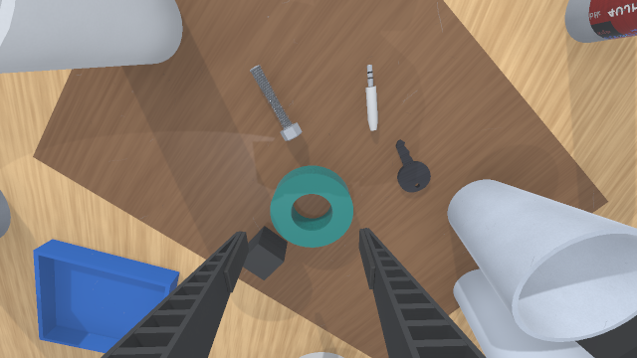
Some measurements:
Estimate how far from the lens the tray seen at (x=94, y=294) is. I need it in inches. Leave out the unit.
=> 9.3
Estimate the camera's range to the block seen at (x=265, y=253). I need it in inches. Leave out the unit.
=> 7.5
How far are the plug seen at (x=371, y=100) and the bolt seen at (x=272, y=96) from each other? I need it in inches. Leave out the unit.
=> 2.7
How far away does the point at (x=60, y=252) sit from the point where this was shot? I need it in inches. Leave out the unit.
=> 8.1
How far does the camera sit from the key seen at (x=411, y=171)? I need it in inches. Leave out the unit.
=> 7.5
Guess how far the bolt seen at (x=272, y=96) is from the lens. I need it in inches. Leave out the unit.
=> 6.5
